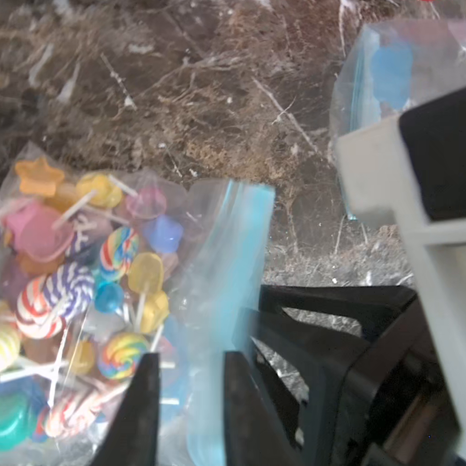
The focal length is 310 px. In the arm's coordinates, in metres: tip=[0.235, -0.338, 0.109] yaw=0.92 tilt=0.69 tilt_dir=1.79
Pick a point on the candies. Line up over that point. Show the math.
Candies: pixel (58, 297)
Going straight down, the gripper lands at: (122, 304)
Error right in the image ≈ -0.032 m
Error up in the image ≈ 0.009 m
Image right, in the arm's axes = (cos(yaw), sin(yaw)) = (cos(0.92), sin(0.92)) = (0.606, 0.796)
Image up, in the arm's axes = (-sin(yaw), cos(yaw)) = (-0.796, 0.606)
Move = error right · image right + error up · image up = -0.032 · (0.606, 0.796) + 0.009 · (-0.796, 0.606) = (-0.027, -0.020) m
Target = tip + move = (0.235, -0.338) + (-0.027, -0.020) = (0.208, -0.358) m
Distance to move = √((-0.027)² + (-0.020)²) = 0.034 m
Lined up before the move (within 0.02 m)? 0.034 ≥ 0.02, so no
